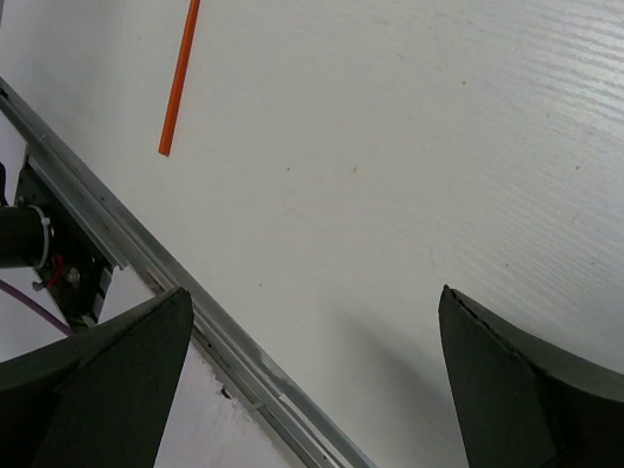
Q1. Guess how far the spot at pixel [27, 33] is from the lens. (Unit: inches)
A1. The spot at pixel [27, 33] sits about 21.5 in away.

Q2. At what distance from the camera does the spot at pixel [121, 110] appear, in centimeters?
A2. 41.4 cm.

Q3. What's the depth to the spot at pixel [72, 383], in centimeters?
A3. The depth is 8.3 cm.

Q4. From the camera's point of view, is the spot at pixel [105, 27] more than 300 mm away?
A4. yes

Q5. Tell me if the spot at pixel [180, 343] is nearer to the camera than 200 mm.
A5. yes

